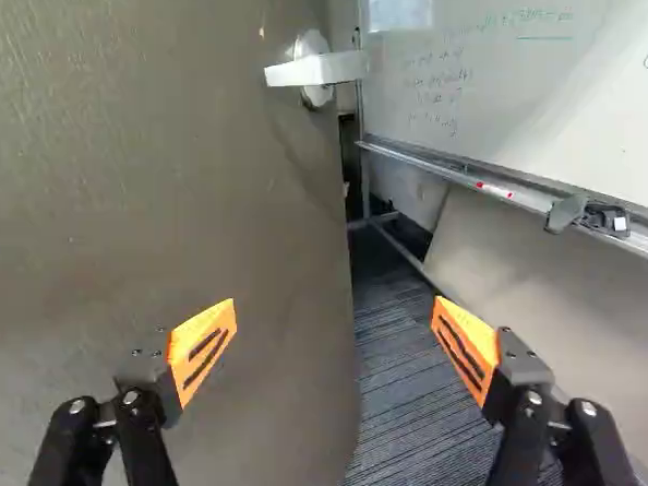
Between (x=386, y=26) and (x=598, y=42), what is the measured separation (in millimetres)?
913

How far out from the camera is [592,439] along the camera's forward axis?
0.277ft

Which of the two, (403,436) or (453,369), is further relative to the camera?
(453,369)

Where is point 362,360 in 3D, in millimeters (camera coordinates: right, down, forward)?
(158, 486, 1061)

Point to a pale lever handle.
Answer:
(314,72)

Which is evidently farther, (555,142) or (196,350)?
(555,142)

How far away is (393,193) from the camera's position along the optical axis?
2.083 m

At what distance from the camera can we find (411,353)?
1.057 m

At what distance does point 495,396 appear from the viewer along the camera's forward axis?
0.368ft

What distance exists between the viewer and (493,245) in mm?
1042

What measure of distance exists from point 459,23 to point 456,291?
1.047 m

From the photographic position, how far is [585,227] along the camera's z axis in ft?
1.766

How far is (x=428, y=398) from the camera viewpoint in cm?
90.2

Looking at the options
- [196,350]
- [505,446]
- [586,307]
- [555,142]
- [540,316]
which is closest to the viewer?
[505,446]

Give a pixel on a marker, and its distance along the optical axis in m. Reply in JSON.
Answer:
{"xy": [494, 191], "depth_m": 0.756}

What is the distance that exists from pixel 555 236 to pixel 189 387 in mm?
1041

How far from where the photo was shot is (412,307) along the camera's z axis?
127.2 centimetres

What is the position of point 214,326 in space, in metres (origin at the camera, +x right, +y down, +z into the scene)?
(-0.067, 0.051, 0.160)

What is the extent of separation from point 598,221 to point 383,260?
1.120m
